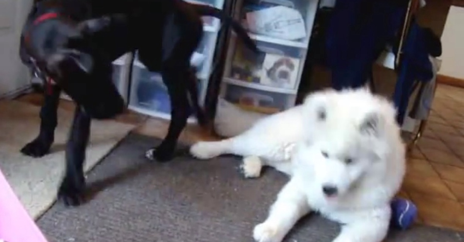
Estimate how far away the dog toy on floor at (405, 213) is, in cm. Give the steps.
Edges: (403, 197), (403, 229)
Real size ≈ 10.1 cm
Apparent size = 229 - 197 = 32 px
Focal length ≈ 580 px
Depth = focal length * real size / apparent size = 580 * 10.1 / 32 = 183.1 cm
